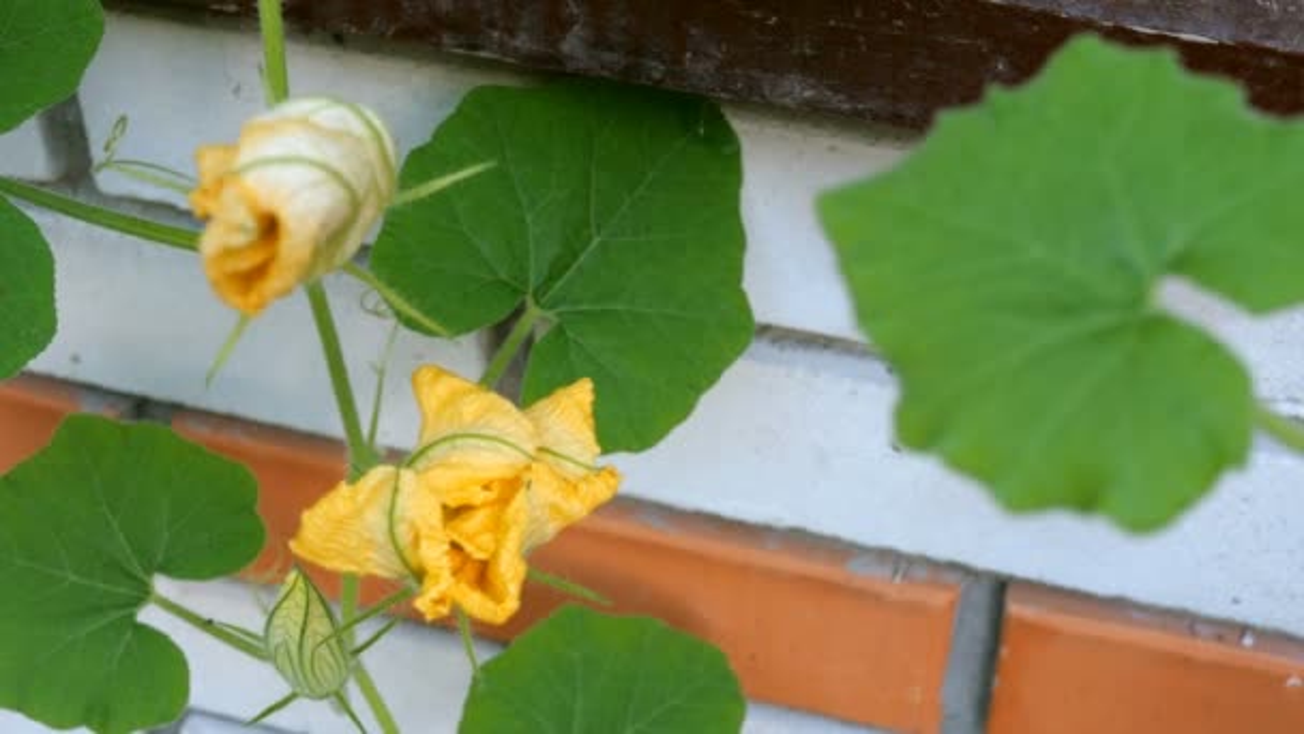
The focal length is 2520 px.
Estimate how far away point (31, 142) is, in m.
0.788
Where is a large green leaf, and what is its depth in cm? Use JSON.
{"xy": [586, 243], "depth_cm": 73.3}
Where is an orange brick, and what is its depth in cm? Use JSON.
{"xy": [273, 473], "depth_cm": 86.6}
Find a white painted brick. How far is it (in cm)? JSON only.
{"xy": [423, 99], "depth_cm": 74.4}
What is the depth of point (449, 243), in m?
0.733
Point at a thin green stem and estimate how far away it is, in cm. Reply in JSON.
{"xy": [339, 383], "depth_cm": 66.7}
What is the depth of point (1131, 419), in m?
0.479
